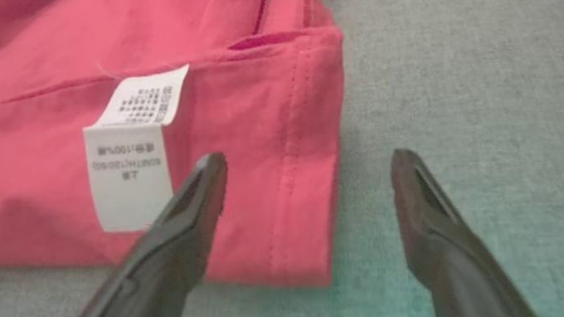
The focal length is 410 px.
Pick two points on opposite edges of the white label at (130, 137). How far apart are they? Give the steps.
True size ≈ 5.3 cm
Edges: (120, 231), (138, 76)
Apparent size = √((138 − 120)² + (231 − 76)²) = 156 px
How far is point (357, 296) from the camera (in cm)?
12.9
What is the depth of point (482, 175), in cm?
14.4
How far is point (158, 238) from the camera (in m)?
0.080
